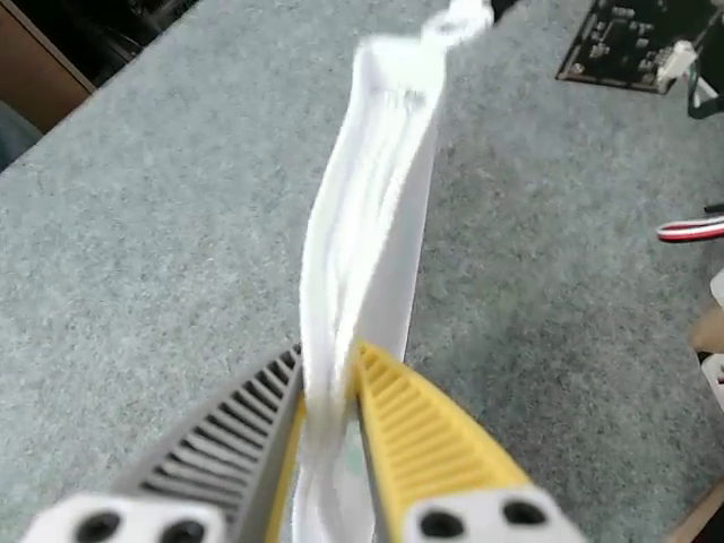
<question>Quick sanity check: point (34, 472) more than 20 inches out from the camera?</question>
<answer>no</answer>
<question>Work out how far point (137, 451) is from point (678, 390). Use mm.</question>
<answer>327 millimetres</answer>
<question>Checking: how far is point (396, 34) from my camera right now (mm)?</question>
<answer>441 millimetres</answer>
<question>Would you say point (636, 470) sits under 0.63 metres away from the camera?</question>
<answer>yes</answer>
